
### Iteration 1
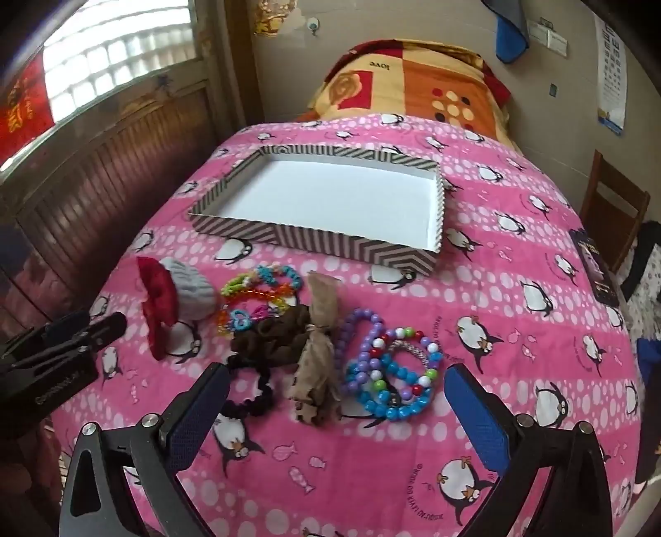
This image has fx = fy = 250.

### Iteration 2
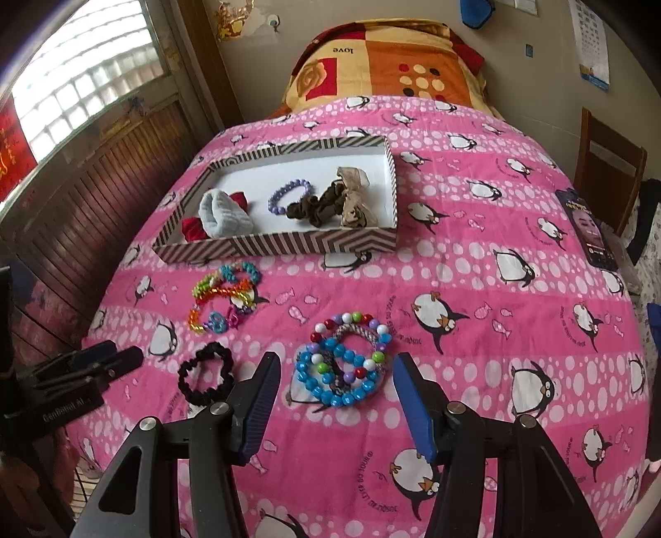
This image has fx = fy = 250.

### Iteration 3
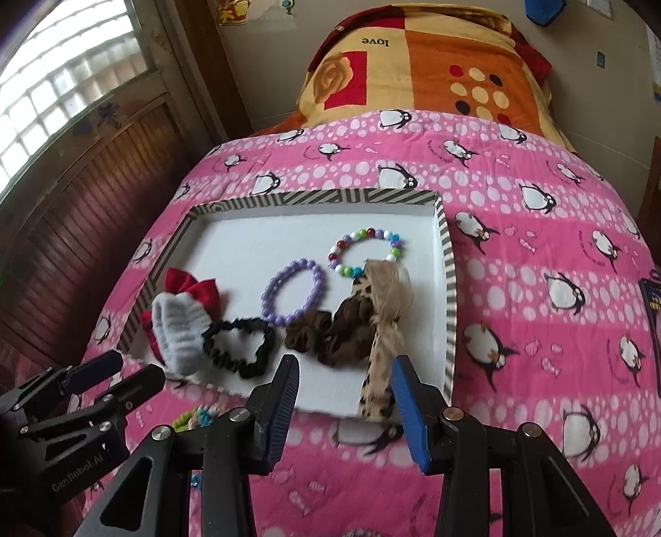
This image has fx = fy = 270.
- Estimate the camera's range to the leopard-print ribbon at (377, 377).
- 16.4 cm.
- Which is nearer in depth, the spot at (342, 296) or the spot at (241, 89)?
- The spot at (342, 296).
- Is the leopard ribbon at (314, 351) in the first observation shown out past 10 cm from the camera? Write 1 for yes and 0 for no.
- 1
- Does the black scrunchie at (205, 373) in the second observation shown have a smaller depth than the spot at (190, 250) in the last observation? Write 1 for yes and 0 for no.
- 1
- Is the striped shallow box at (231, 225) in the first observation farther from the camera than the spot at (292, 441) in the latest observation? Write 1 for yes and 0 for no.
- 1
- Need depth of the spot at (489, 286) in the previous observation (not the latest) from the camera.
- 22.2 cm.
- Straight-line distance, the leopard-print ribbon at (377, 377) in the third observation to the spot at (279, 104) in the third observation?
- 79.3 cm.
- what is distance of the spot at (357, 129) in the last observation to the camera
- 39.9 cm.
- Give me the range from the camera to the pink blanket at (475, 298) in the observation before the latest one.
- 21.7 cm.
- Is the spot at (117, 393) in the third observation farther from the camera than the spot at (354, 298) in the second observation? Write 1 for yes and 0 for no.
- 0
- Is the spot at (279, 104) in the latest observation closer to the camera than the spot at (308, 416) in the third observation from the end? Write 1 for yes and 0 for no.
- 0
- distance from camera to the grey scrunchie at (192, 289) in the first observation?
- 22.3 cm.
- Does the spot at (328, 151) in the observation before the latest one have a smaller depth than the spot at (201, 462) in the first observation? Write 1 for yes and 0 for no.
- 0
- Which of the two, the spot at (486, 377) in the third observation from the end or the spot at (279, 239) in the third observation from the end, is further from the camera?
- The spot at (279, 239) in the third observation from the end.
